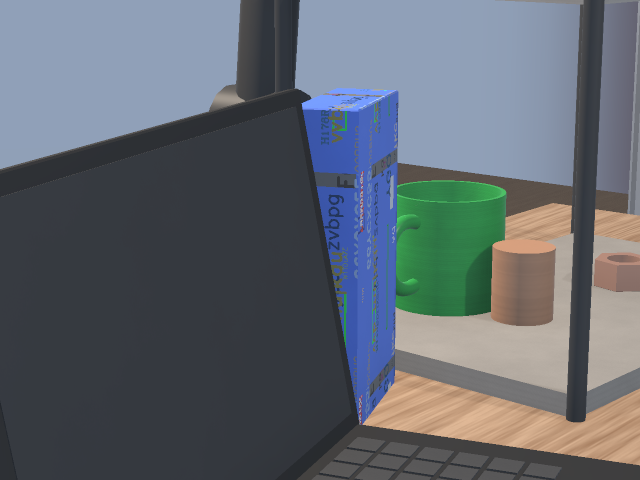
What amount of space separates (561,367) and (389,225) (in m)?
0.141

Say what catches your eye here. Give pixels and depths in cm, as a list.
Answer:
- nut (617, 272): 103.9 cm

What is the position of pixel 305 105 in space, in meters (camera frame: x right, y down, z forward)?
(-0.008, -0.074, 0.773)

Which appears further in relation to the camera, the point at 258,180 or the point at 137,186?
the point at 258,180

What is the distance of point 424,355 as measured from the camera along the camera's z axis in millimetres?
892

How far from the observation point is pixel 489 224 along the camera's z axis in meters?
0.973

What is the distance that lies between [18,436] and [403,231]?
489mm

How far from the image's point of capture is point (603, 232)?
1300 millimetres

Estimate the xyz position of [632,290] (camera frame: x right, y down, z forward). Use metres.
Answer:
(0.231, 0.037, 1.043)

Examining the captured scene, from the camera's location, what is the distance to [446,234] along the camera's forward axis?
38.00 inches

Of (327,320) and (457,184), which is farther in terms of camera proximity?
(457,184)

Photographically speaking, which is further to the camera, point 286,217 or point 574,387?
point 574,387

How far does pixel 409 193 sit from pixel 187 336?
43.6 cm

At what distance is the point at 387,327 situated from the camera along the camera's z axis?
85.4 cm

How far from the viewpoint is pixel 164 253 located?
60.6 centimetres

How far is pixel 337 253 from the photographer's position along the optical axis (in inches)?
30.57

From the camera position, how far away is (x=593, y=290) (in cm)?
104.6

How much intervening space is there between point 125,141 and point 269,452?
0.584 ft
